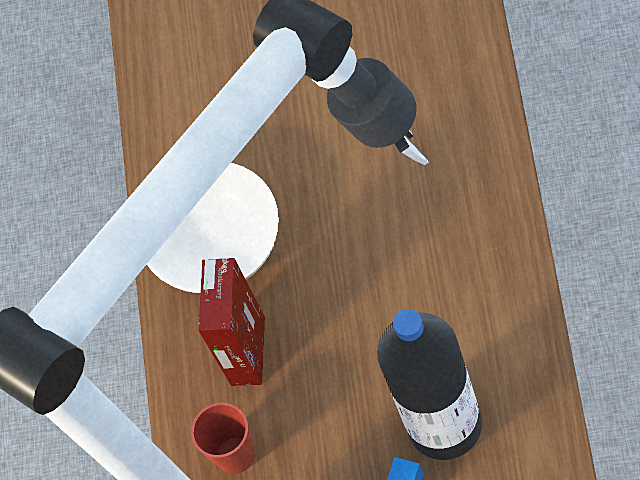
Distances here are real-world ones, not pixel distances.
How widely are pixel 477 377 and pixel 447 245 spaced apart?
0.579 feet

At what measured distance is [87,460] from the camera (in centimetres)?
359.5

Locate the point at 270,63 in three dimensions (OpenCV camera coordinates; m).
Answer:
(-0.046, -0.164, 2.027)

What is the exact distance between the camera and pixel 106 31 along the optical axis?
3.94m

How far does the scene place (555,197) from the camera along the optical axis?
364.5cm

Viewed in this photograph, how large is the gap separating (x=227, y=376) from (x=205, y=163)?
26.42 inches

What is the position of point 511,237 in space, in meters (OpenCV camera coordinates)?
(0.231, -0.003, 2.633)

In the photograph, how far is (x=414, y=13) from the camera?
2789 millimetres

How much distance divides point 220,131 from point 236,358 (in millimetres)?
607

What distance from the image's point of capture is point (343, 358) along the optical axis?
2605 mm

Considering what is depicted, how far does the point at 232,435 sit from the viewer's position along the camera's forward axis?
2.58 metres

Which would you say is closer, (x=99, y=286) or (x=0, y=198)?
(x=99, y=286)

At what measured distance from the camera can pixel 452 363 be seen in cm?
232.3

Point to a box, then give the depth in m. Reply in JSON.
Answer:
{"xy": [231, 321], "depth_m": 2.457}

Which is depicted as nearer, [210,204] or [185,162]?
[185,162]

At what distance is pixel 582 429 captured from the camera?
2.52 meters

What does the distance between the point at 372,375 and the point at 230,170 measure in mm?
317

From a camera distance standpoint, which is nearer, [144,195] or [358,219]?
[144,195]
